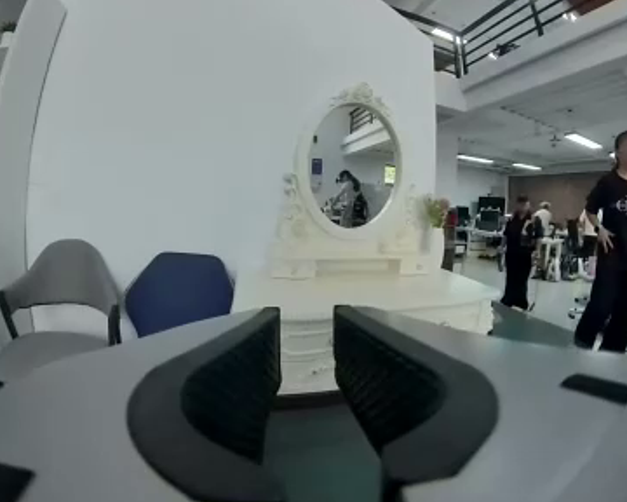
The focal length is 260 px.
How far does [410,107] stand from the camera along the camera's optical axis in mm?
1140

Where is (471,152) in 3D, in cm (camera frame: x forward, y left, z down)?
(453.4, -318.5, -182.3)

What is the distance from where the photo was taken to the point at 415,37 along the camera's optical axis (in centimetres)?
106.8

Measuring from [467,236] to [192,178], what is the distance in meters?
5.800

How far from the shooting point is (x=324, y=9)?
36.11 inches

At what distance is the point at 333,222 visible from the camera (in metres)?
1.112

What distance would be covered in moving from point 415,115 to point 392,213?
20.63 inches

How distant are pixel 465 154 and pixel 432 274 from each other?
4.602 metres

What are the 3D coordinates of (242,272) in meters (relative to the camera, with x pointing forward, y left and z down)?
(1.016, 0.271, 0.089)

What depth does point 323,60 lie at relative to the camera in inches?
38.54

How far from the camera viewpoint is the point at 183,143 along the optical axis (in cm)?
92.4

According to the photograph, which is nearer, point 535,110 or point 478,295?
point 478,295

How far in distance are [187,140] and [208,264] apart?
50.7 centimetres

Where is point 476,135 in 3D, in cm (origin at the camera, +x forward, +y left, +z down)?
(433.7, -325.1, -212.2)

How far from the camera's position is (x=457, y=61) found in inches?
115.21

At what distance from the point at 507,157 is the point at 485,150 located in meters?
0.647

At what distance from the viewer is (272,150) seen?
1.021 m

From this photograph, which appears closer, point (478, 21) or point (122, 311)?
point (122, 311)

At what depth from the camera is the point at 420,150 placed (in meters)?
1.204

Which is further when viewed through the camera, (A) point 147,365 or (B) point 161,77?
(B) point 161,77

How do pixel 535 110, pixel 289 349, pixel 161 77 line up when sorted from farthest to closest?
pixel 535 110
pixel 161 77
pixel 289 349

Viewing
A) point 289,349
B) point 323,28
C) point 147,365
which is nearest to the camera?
point 147,365

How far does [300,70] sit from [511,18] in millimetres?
3864
